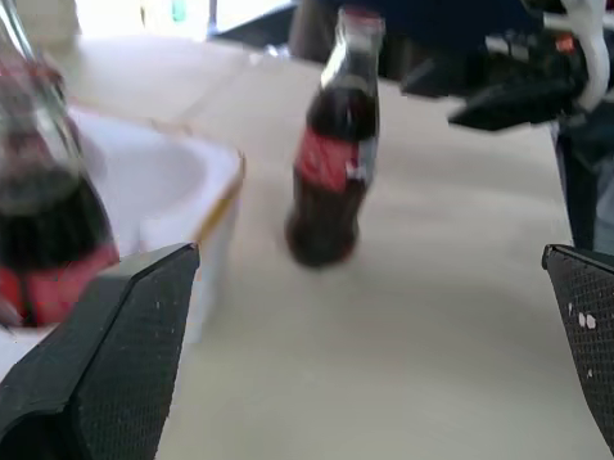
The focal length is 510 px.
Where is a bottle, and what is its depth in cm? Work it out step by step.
Position in the image: (334, 162)
Endpoints: (309, 266), (372, 15)
Apparent size = sqrt((372 - 309)^2 + (266 - 15)^2) = 259 px
True size: about 17.4 cm
Distance from the camera = focal length * true size / apparent size = 510 * 17.4 / 259 = 34.3 cm
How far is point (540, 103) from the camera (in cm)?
31.7
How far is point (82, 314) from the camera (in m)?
0.07
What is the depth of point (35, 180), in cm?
17.8
